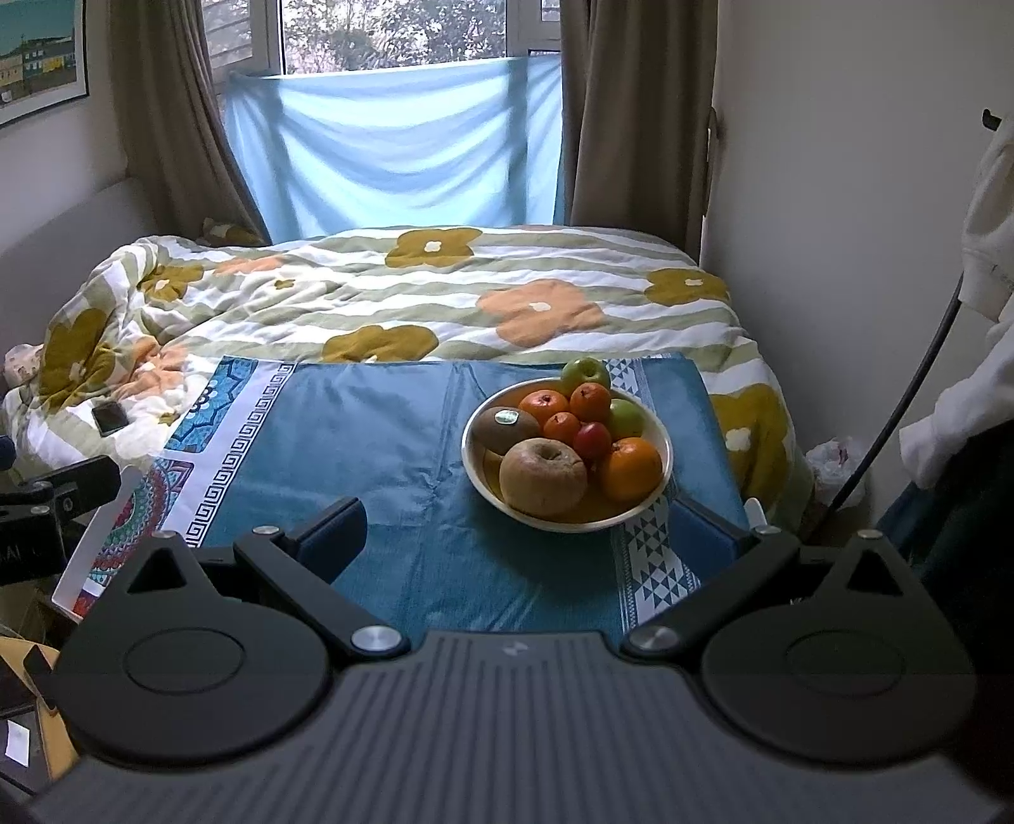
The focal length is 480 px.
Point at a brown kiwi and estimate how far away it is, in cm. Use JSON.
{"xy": [501, 427], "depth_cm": 42.7}
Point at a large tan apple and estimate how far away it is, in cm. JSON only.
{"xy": [544, 479], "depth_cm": 36.6}
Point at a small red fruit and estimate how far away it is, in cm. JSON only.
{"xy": [593, 442], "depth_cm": 40.5}
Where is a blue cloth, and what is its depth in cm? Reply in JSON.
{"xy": [452, 144], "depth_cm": 155.4}
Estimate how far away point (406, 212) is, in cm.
169.3
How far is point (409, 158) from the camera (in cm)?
157.0
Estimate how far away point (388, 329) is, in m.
1.004
